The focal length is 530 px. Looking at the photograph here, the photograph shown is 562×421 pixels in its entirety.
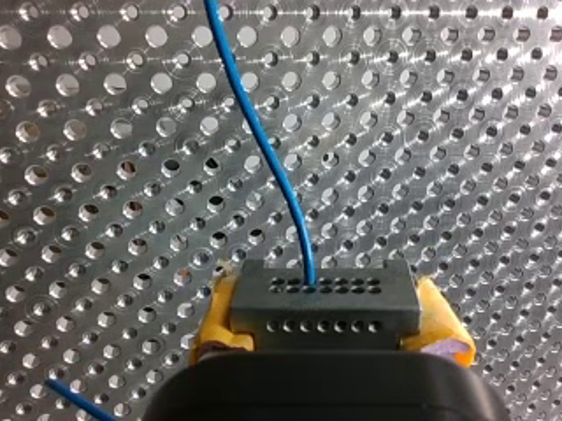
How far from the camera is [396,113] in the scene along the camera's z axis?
271mm

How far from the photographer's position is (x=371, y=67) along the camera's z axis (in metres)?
0.260

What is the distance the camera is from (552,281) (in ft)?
1.072

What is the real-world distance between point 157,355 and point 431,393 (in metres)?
0.245

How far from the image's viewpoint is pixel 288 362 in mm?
83

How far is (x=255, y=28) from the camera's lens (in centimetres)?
24.6

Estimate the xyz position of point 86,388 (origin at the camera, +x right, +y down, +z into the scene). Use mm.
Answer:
(-106, 98, 297)

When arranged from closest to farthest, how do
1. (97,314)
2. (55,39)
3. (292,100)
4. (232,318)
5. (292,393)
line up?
(292,393)
(232,318)
(55,39)
(292,100)
(97,314)

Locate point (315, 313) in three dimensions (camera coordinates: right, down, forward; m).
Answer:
(0.007, 0.022, 0.112)

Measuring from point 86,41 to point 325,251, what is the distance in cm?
15.4

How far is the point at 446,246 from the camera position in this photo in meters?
0.304

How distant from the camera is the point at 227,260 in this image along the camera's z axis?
0.930ft

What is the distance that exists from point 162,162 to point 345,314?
0.560 ft

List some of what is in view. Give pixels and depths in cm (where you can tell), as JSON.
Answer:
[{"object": "blue cable", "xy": [269, 153]}, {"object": "grey connector", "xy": [325, 297], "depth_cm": 11.6}]

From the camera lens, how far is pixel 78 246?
26.8 centimetres

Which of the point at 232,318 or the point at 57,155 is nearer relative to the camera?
the point at 232,318

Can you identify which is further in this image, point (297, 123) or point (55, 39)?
point (297, 123)

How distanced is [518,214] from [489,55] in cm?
9.6
